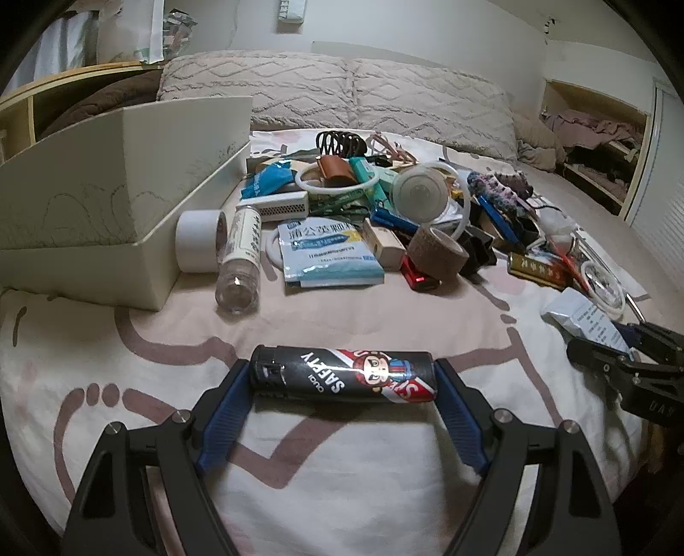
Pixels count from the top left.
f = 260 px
the cream open box at pixel (x=128, y=180) range from camera:
85 mm
which farther the white tape roll at pixel (x=197, y=246) vs the black lighter at pixel (x=342, y=379):
the white tape roll
est. distance the white tape roll at pixel (x=197, y=246) to the black lighter at pixel (x=342, y=379):
117 mm
